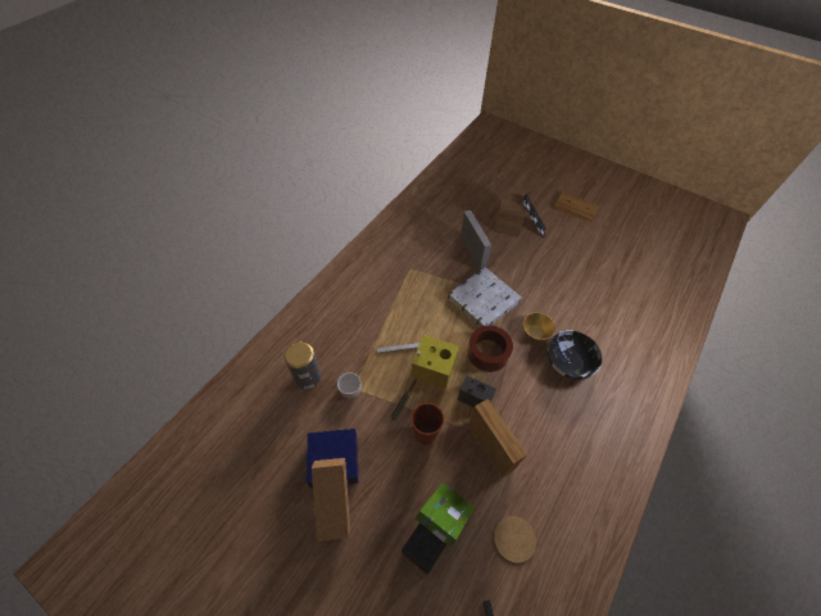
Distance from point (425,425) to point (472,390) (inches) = 5.4
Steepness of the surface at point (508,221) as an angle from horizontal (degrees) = 90
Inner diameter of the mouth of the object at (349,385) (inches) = 2.1
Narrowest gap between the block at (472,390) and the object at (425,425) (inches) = 3.3
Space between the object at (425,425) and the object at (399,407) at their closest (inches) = 1.9
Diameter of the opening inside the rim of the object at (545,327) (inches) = 3.1
